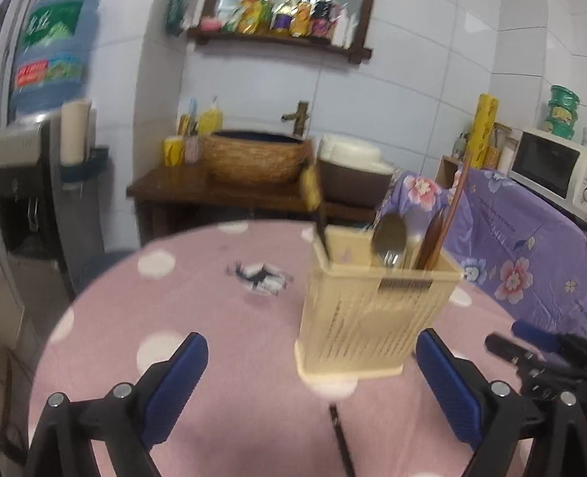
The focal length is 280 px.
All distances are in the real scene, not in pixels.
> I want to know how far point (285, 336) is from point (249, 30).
1083 mm.
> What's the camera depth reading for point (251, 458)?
185 mm.
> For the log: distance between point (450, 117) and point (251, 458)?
1480 mm.
